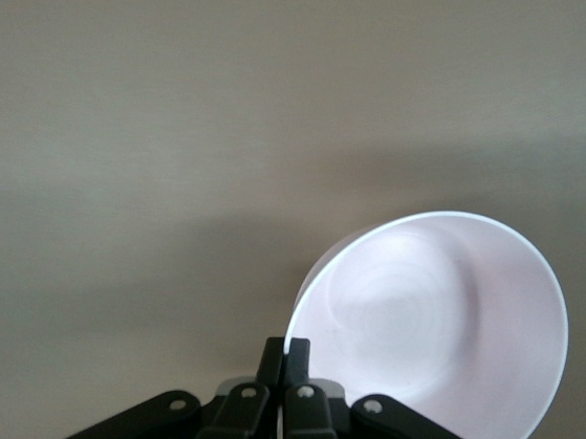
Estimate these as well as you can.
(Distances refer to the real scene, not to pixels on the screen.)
Query: Please determine how far apart pixel <83, 24> and pixel <83, 151> are. Answer in a sentence.
Result: The distance is about 8.8 centimetres.
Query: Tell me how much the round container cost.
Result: Can't tell from the photo.
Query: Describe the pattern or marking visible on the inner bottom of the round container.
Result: It has faint concentric rings on a pale, otherwise plain surface.
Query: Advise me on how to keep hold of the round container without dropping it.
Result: Grip its wall firmly near the rim, but not so hard that it bends or cracks.
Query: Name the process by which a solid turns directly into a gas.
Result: Sublimation.
